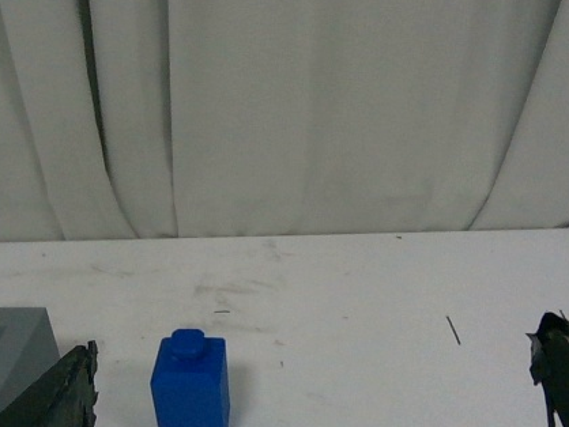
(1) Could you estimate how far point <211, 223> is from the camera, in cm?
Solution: 61.4
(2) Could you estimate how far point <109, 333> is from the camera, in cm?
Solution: 48.3
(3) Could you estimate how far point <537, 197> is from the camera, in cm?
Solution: 61.0
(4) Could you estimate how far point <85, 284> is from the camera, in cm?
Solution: 54.5
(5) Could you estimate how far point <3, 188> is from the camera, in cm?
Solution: 56.7
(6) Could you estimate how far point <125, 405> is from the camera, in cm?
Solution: 41.0
